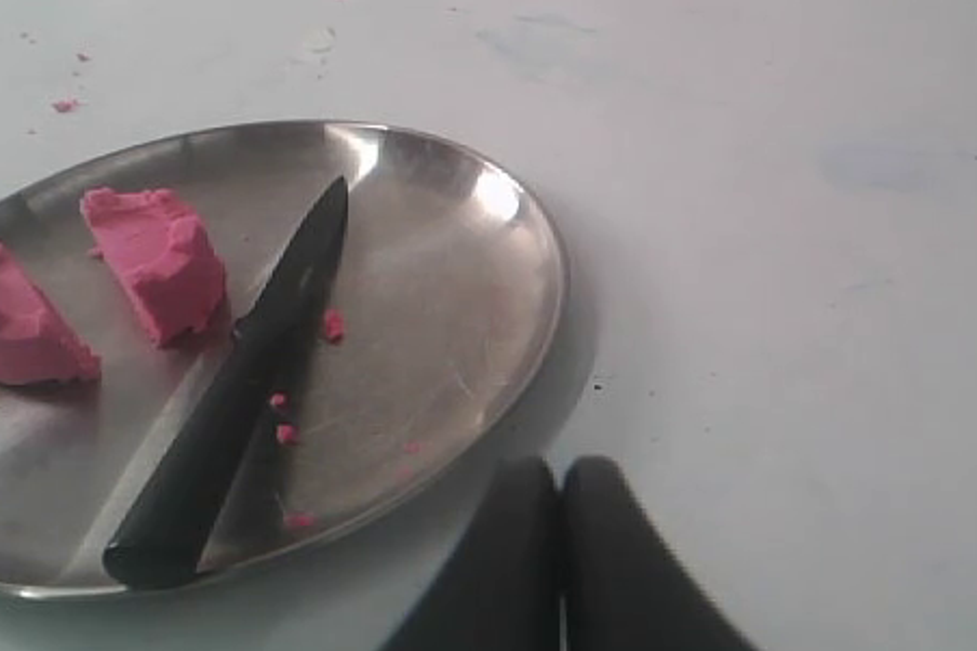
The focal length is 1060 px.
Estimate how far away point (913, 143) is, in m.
0.504
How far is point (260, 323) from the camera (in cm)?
39.0
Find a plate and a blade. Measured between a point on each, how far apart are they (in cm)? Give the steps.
Plate: at (448, 295), depth: about 41.7 cm
Blade: at (299, 280), depth: about 41.5 cm
Difference across the image: about 5.8 cm
Depth difference = 41.7 - 41.5 = 0.2 cm
Distance = sqrt(difference across the image^2 + depth difference^2) = sqrt(5.8^2 + 0.2^2) = 5.8 cm
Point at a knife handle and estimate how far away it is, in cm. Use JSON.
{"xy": [156, 548], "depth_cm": 29.4}
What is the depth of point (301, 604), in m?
0.310
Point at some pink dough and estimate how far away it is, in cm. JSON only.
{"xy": [16, 338], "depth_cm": 37.2}
